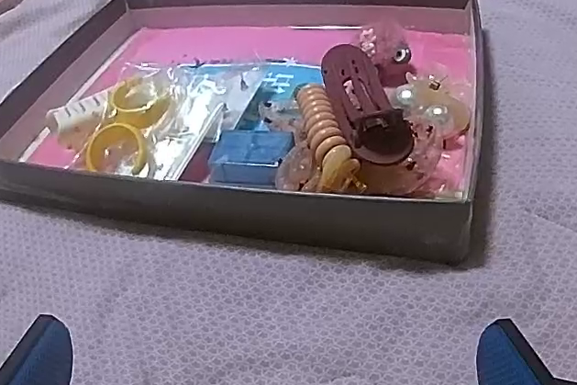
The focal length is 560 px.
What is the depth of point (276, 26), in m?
0.45
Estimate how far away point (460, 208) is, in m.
0.23
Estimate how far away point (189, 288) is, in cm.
26.4
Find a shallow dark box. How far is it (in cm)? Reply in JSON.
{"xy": [428, 229], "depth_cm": 24.2}
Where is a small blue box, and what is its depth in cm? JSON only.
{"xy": [245, 158], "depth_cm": 29.1}
